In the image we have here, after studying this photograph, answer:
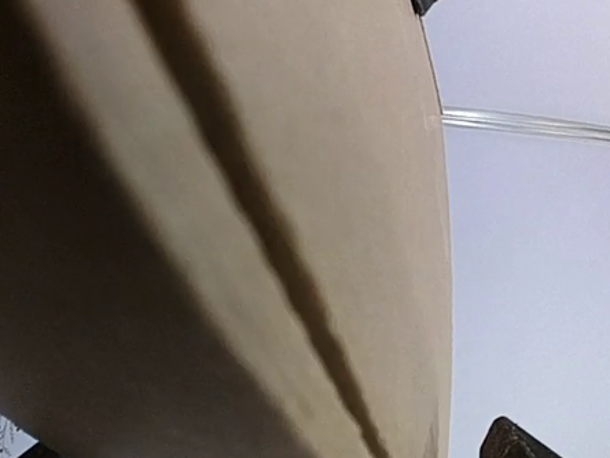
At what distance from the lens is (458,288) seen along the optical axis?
83.4cm

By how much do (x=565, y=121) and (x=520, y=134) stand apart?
12.3 cm

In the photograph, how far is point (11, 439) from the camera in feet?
0.971

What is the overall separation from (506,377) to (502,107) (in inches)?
22.35

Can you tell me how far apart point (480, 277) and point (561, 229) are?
0.221 meters

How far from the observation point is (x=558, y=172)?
36.70 inches

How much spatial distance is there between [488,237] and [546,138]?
312 mm

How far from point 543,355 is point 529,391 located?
0.235 feet

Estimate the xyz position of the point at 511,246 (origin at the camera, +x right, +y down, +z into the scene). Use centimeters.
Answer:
(40.7, 3.7, 86.3)

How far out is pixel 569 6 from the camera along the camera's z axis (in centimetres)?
66.9

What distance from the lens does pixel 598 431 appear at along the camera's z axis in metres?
0.694

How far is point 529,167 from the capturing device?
0.940 m

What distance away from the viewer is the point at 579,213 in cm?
88.6

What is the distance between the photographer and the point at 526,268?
2.759 ft

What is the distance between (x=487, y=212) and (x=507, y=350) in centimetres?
27.8

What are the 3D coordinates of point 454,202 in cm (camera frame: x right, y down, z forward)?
(30.0, -5.1, 91.0)

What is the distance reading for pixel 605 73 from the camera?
2.618 feet

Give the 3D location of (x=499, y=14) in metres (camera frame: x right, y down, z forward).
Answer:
(0.349, -0.374, 0.722)
